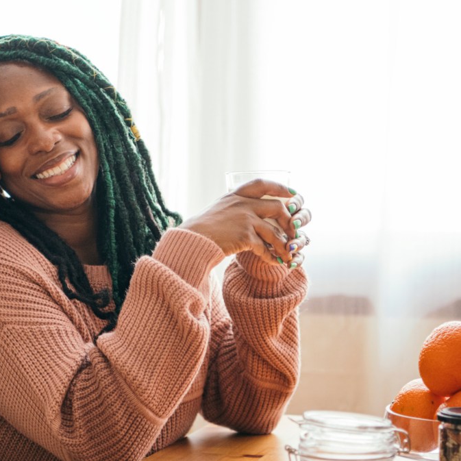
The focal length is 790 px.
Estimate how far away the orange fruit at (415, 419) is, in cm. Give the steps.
Edge pixels: (416, 378), (416, 452)
Real size: about 9.3 cm
Apparent size = 452 - 378 = 74 px
Distance from the camera = focal length * real size / apparent size = 790 * 9.3 / 74 = 99.3 cm
